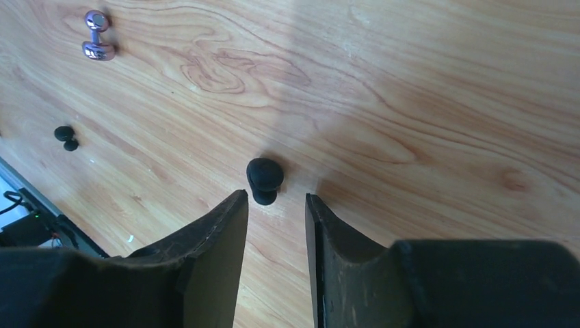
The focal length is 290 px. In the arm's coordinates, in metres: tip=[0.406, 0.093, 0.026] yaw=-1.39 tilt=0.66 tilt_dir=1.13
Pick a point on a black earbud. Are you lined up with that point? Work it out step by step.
Black earbud: at (265, 172)
Spot straight below the gripper: (287, 186)
Gap right in the picture: about -0.008 m
Gap up in the picture: about 0.011 m
Picture right, in the arm's axes = (cos(yaw), sin(yaw)) = (cos(-1.39), sin(-1.39)) = (0.180, -0.984)
Picture up, in the arm's axes = (-sin(yaw), cos(yaw)) = (0.984, 0.180)
Move = gap right * picture right + gap up * picture up = -0.008 * (0.180, -0.984) + 0.011 * (0.984, 0.180) = (0.009, 0.010) m
Target = tip + move = (0.406, 0.093) + (0.009, 0.010) = (0.415, 0.103) m
Length of the move = sqrt(0.009^2 + 0.010^2) = 0.013 m
Lined up (within 0.02 m)? 0.013 < 0.02, so yes
